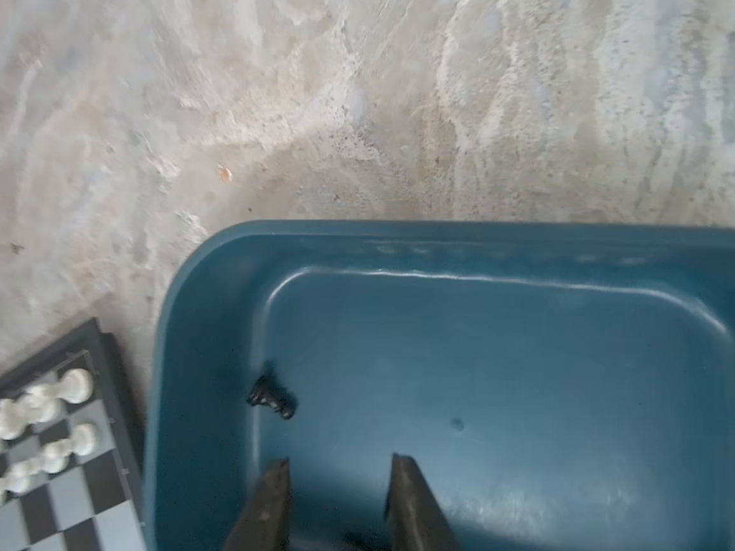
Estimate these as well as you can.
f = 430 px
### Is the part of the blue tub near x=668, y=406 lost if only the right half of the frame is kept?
no

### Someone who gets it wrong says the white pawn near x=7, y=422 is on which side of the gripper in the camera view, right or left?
right

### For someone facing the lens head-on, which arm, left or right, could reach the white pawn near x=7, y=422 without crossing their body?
right

